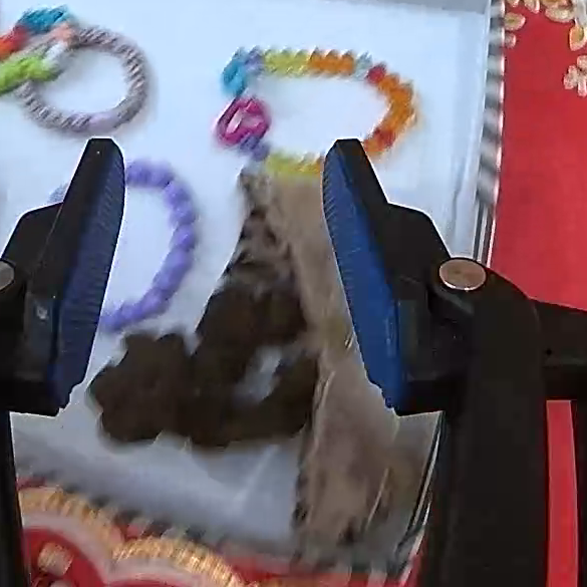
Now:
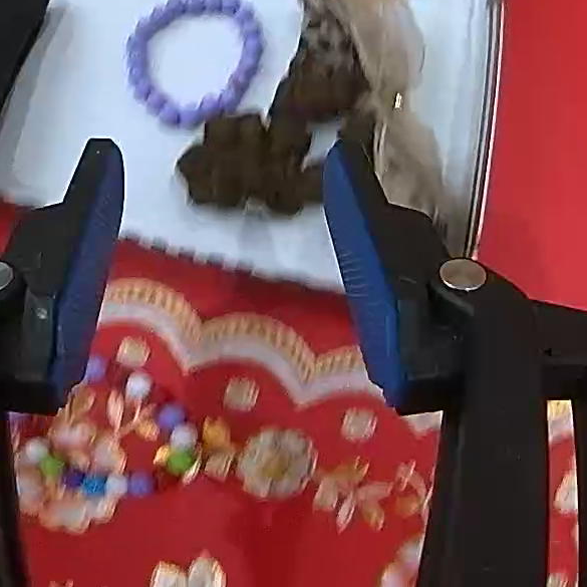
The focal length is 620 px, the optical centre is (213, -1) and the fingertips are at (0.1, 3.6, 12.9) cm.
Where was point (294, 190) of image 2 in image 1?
[221, 428]
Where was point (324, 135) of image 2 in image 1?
[263, 365]
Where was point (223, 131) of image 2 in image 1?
[143, 352]
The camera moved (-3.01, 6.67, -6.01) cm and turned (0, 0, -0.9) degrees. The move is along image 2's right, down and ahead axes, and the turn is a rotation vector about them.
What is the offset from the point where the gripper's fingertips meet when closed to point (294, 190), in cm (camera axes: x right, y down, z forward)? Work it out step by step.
In image 1: (221, 428)
Lens distortion: too large to triangulate
Depth by eye ≈ 22.2 cm
Right of the camera ≈ 3.0 cm
Down from the camera ≈ 7.1 cm
From the fingertips = (right, down, depth) - fingertips = (3.0, 7.1, 22.2) - (0.1, 3.6, 12.9) = (2.9, 3.5, 9.3) cm
Would closing now pinch that exact spot? no
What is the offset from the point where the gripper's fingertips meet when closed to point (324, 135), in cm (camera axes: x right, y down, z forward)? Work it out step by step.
In image 1: (263, 365)
Lens distortion: too large to triangulate
Depth by eye ≈ 24.0 cm
Right of the camera ≈ 4.4 cm
Down from the camera ≈ 5.4 cm
From the fingertips = (right, down, depth) - fingertips = (4.4, 5.4, 24.0) - (0.1, 3.6, 12.9) = (4.3, 1.8, 11.1) cm
Would closing now pinch that exact spot? no
